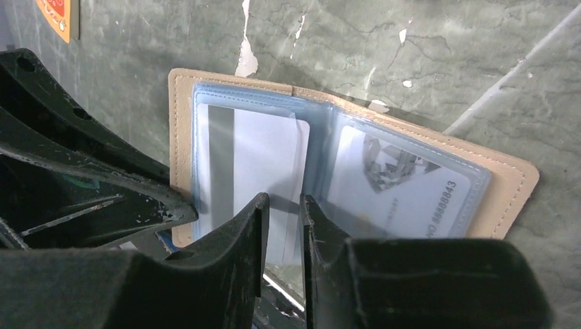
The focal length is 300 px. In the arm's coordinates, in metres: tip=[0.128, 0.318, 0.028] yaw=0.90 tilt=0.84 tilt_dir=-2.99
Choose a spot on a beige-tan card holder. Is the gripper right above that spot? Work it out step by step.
Beige-tan card holder: at (513, 181)
Going straight down, the gripper lands at: (284, 200)
Offset right in the image ≈ 0.089 m
Offset up in the image ≈ 0.027 m
Image right, in the arm's axes = (cos(yaw), sin(yaw)) = (cos(0.90), sin(0.90)) = (0.622, 0.783)
Image up, in the arm's axes = (-sin(yaw), cos(yaw)) = (-0.783, 0.622)
Move = offset right × image right + offset up × image up = 0.089 × (0.622, 0.783) + 0.027 × (-0.783, 0.622) = (0.034, 0.086) m
Target = tip + move = (0.128, 0.318) + (0.034, 0.086) = (0.162, 0.404) m
Length of the move = √(0.034² + 0.086²) = 0.092 m
Lined up (within 0.02 m)? 0.092 ≥ 0.02, so no
